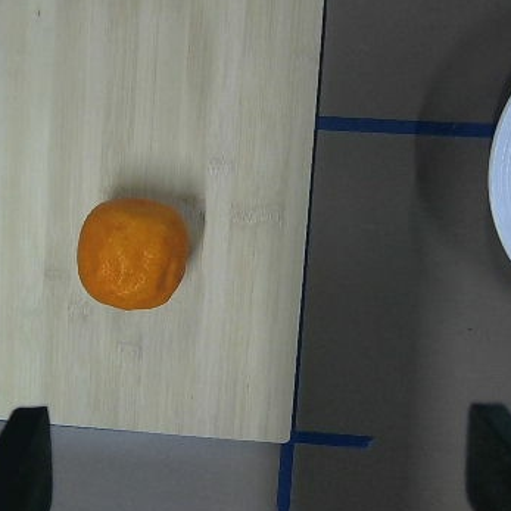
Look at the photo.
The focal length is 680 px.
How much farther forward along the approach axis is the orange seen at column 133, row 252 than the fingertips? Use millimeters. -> 274mm forward.
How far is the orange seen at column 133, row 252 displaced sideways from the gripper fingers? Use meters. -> Roughly 0.055m to the left.
